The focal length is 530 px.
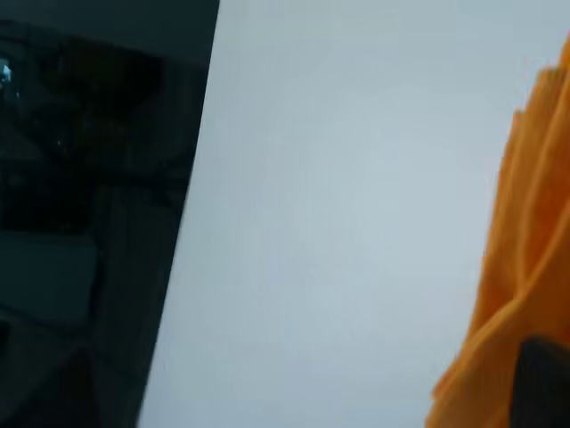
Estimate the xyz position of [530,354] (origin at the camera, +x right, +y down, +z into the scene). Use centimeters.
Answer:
(5.0, 2.8, 11.0)

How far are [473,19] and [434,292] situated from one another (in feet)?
0.48

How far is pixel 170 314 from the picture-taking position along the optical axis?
67.6 centimetres

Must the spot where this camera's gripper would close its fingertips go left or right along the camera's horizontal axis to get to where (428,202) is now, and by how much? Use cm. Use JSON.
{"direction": "right", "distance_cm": 7.9}

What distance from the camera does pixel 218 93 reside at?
57.7 centimetres

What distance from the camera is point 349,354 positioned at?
1.203 feet

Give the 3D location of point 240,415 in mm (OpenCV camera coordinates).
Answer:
(-39, 183, 500)

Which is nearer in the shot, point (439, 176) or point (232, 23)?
point (439, 176)

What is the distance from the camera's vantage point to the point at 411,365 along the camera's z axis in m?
0.32

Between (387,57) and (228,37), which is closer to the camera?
(387,57)

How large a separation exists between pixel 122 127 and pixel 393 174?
2496 millimetres

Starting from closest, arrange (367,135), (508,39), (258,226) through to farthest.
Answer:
(508,39) → (367,135) → (258,226)

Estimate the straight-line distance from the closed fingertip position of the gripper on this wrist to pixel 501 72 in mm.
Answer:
209

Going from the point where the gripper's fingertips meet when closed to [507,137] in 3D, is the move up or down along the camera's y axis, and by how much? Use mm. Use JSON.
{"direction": "up", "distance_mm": 70}

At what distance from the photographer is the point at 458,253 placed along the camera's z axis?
0.29 m

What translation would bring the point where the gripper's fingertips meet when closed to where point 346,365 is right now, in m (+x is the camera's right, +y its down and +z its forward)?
(0.039, 0.070, 0.249)

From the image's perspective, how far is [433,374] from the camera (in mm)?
301

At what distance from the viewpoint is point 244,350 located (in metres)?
0.50

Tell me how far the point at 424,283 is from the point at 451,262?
0.02 m

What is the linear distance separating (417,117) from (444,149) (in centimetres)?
3.1

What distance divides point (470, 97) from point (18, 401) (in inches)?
10.23

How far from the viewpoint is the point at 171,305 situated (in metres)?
0.68

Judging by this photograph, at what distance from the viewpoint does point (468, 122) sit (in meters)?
0.29

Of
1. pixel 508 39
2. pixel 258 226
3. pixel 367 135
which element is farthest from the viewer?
pixel 258 226

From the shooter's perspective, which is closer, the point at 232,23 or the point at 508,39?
the point at 508,39

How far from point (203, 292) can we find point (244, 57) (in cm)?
25.2

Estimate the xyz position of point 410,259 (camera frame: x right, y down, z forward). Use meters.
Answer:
(0.076, 0.025, 0.320)
